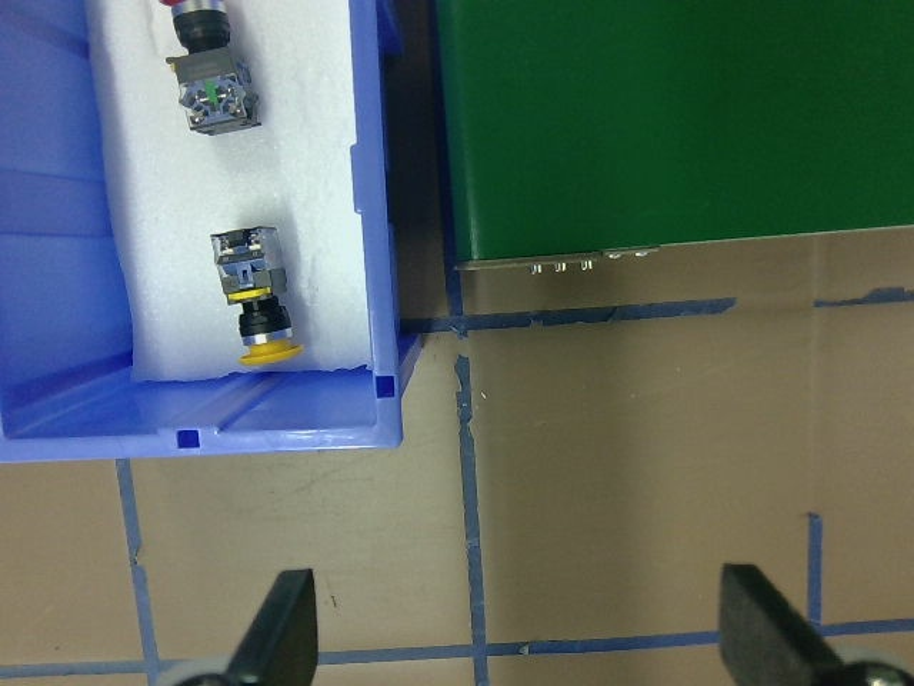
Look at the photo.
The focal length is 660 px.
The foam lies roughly 13.3 inches from the fingertips.
